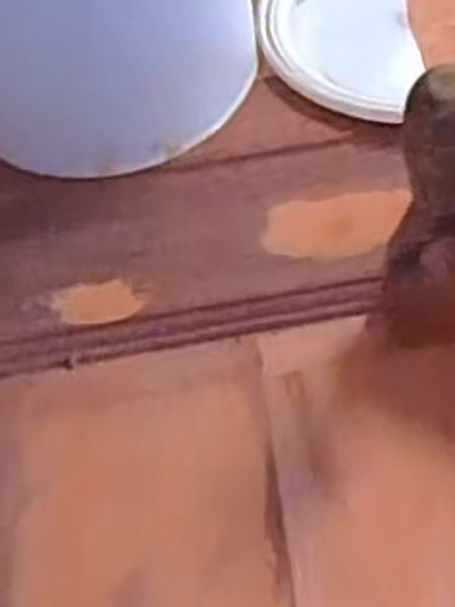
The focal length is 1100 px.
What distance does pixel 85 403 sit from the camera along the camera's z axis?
0.516 m

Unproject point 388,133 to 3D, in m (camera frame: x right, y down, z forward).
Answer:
(0.085, -0.090, 0.573)

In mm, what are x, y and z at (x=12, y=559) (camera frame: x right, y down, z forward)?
(-88, 103, 480)

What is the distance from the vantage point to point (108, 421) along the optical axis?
509mm

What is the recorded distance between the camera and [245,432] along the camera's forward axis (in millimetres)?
496

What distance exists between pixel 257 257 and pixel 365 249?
0.053 metres

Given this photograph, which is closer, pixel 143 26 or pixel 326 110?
pixel 143 26

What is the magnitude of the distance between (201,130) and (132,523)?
210 mm

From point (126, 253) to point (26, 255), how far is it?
0.052 m

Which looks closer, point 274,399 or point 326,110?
point 274,399

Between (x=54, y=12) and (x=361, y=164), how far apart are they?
17.5 cm

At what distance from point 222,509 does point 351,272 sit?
12.5cm

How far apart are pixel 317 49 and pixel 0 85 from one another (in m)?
0.178

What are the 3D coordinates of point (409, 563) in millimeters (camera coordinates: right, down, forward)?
(74, 103, 458)

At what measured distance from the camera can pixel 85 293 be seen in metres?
0.535

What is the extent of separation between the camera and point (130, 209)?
566 millimetres

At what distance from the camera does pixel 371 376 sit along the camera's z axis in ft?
1.634

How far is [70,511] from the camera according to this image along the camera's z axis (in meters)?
0.489

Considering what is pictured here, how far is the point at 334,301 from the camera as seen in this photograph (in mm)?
523

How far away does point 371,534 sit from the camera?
0.466 m
